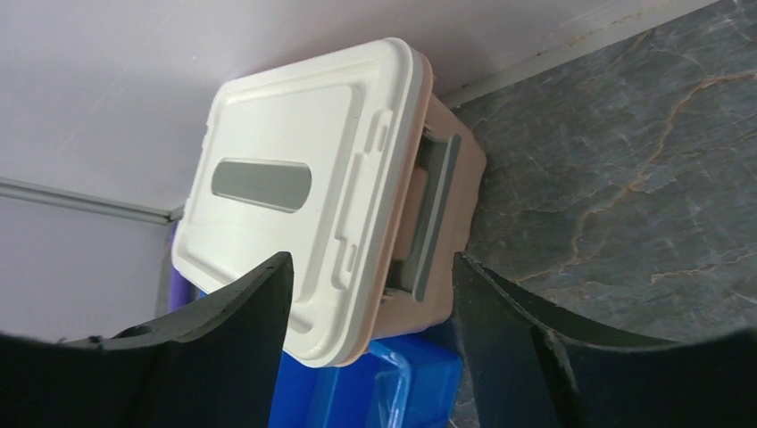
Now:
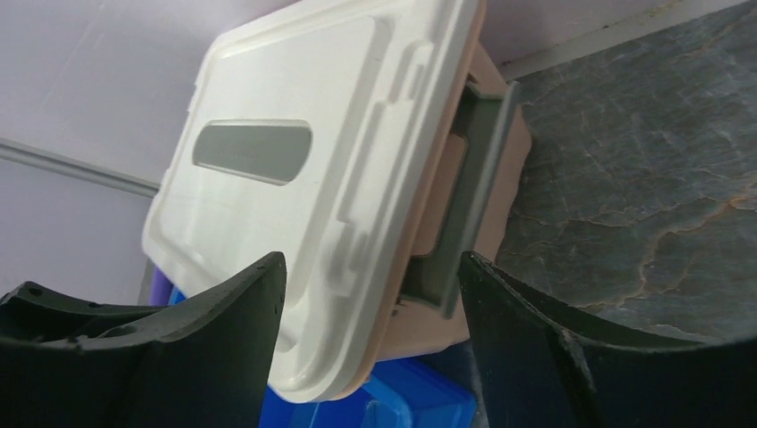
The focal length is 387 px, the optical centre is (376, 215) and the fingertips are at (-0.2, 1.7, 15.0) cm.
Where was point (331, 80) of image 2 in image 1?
[321, 136]
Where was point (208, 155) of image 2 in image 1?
[225, 187]
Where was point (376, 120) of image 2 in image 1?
[357, 166]
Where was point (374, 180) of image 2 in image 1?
[359, 208]
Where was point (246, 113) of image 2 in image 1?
[255, 153]
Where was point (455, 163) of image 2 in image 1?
[420, 190]
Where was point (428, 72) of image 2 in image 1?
[390, 132]
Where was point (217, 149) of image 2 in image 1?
[233, 182]
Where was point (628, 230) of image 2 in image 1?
[563, 214]
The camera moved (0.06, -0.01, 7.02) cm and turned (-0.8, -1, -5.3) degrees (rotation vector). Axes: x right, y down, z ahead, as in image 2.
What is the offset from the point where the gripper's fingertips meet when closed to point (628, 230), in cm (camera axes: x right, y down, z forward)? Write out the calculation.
In image 1: (563, 214)
Lens distortion: small
Corrected for the turn = (563, 214) rotated by (0.8, 1, 5.3) degrees = (571, 226)
Disparity in x = 571 - 628 = -57 px
Pixels from centre = 571 - 376 = 195 px
Depth = (focal length * move right - pixels from centre * move ahead) / disparity = (387 * 0.06 - 195 * 7.02) / (-57) = (23.22 - 1368.9) / (-57) = -1345.68 / (-57) = 23.6 cm
Right of the camera ≈ 15.5 cm
Down from the camera ≈ 0.9 cm
From the fingertips = (right, down, depth) - fingertips = (15.5, 0.9, 23.6) - (-0.2, 1.7, 15.0) = (15.7, -0.8, 8.6) cm
Between the fingers? no
